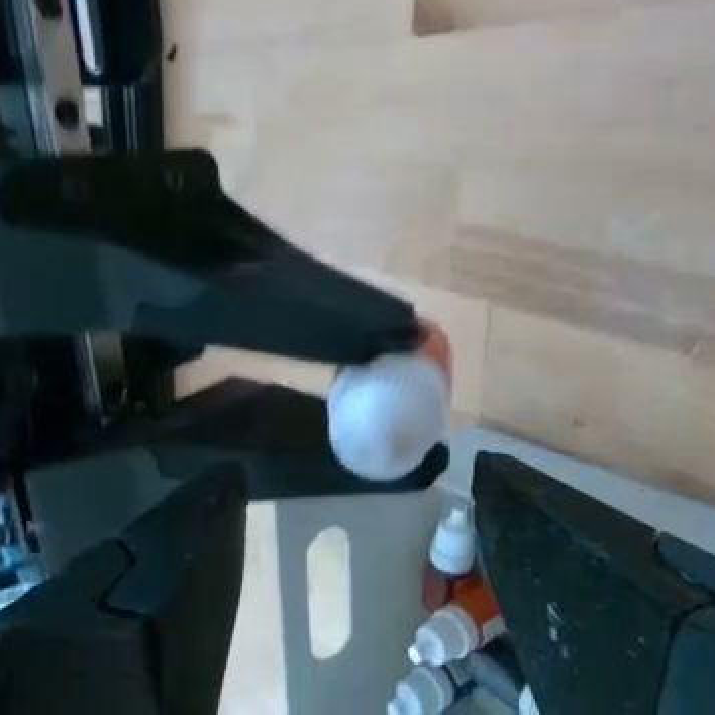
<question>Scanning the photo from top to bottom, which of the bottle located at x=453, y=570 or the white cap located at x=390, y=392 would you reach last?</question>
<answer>the bottle</answer>
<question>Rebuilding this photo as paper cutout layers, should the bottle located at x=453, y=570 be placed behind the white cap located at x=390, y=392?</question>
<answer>yes</answer>
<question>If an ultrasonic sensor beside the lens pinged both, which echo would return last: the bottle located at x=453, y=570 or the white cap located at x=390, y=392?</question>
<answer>the bottle</answer>
